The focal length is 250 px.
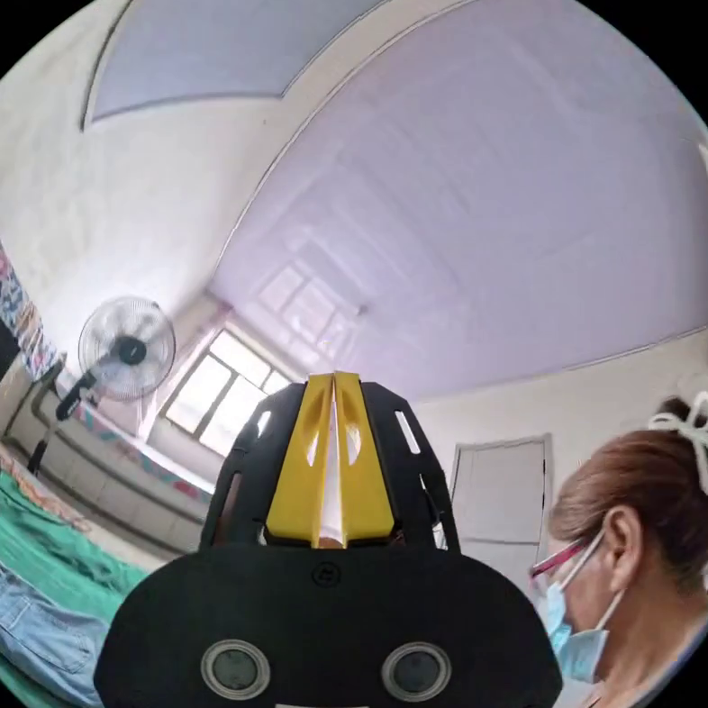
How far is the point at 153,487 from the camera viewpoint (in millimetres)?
1383

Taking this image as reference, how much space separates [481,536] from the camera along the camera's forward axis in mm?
2776

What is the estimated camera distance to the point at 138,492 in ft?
4.230

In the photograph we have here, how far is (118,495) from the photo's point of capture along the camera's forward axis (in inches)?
46.01

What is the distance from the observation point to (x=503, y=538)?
8.430 feet

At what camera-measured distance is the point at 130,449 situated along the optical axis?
1361 millimetres

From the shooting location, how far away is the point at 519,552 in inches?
90.07

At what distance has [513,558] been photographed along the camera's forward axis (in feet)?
7.464
